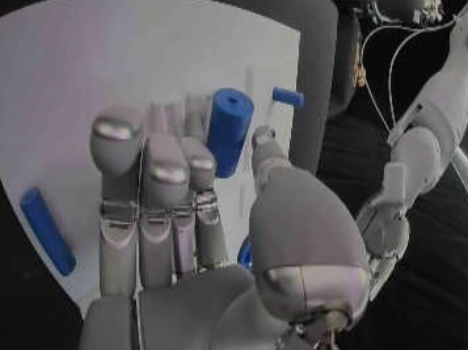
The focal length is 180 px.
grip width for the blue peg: 3cm
